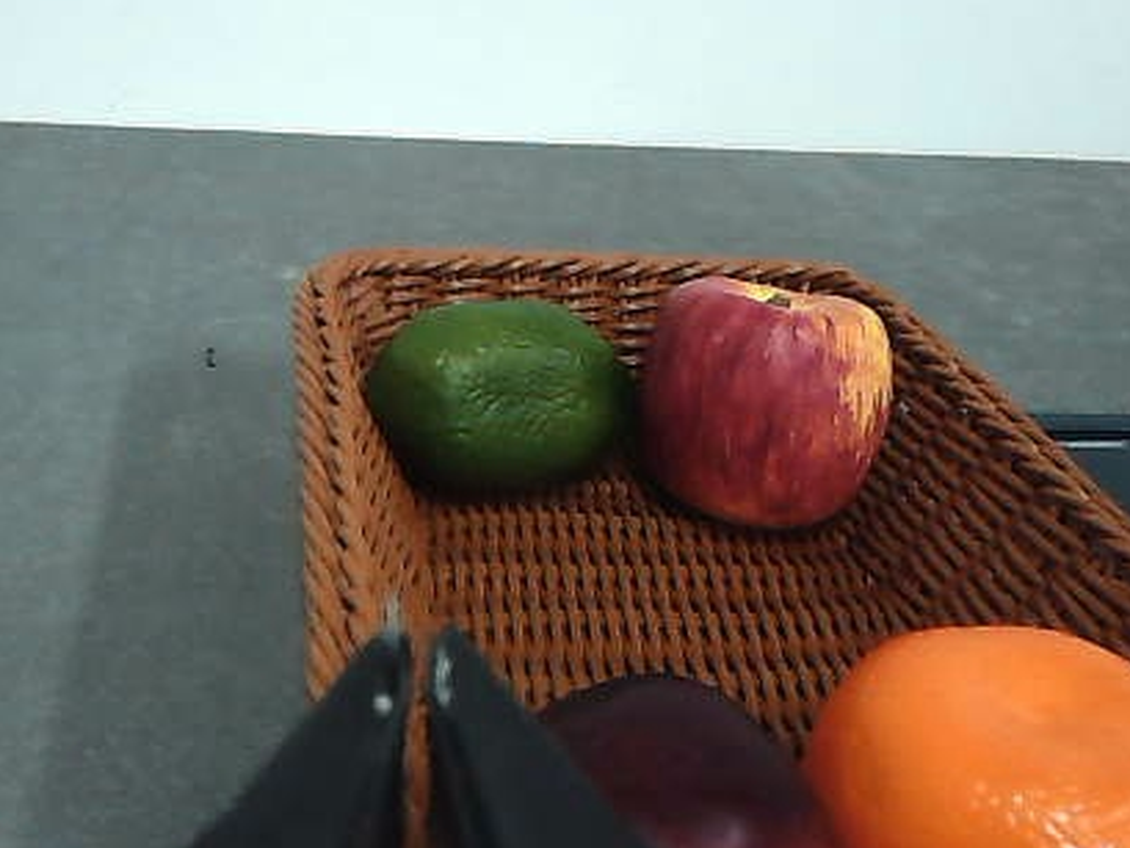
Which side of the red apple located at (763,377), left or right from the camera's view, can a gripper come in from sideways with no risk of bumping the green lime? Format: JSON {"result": "right"}
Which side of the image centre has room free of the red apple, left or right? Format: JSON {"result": "left"}
